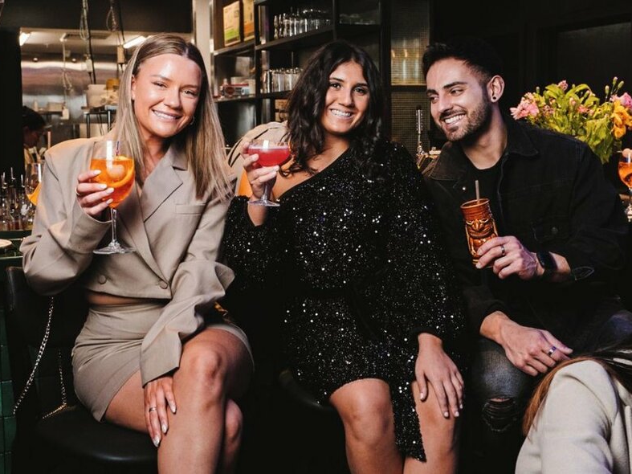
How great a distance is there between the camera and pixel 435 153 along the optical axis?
4.80 metres

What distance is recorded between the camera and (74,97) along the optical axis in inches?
370

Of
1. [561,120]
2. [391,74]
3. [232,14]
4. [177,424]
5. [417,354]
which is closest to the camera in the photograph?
[177,424]

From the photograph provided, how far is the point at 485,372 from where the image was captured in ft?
7.59

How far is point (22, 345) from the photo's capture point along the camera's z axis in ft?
7.25

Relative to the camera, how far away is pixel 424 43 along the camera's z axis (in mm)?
5940

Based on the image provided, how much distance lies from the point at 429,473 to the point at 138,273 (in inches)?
37.9

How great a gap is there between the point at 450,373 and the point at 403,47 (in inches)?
159

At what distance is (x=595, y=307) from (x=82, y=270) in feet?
4.99

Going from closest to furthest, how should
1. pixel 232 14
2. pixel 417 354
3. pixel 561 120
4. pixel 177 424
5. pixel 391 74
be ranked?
pixel 177 424, pixel 417 354, pixel 561 120, pixel 391 74, pixel 232 14

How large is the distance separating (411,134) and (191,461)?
4354 millimetres

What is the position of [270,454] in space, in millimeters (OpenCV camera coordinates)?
(-165, 785, 2964)

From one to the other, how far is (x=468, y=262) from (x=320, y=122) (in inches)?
25.4

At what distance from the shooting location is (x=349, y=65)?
2.57 meters

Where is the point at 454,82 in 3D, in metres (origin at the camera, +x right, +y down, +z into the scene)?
(0.44, -0.49, 2.60)

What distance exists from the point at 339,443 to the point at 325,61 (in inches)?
48.4

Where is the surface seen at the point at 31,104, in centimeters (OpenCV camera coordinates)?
(-319, -149, 925)

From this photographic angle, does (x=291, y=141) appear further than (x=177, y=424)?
Yes

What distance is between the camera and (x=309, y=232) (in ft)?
8.08

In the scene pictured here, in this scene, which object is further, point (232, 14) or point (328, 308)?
point (232, 14)

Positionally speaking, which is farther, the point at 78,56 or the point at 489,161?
the point at 78,56

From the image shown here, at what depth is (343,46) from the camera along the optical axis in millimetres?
2591

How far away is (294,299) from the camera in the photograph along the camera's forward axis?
96.6 inches
